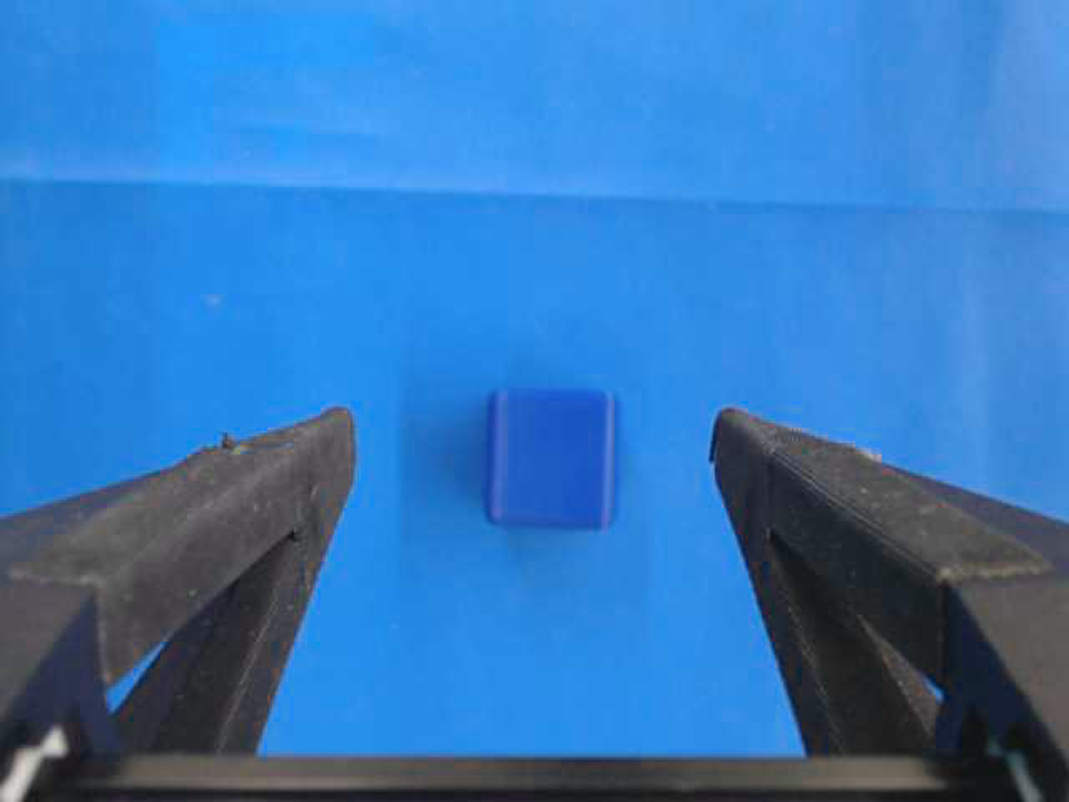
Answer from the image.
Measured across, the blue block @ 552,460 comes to 3.7 cm.
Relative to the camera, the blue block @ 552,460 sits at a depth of 31.2 cm.
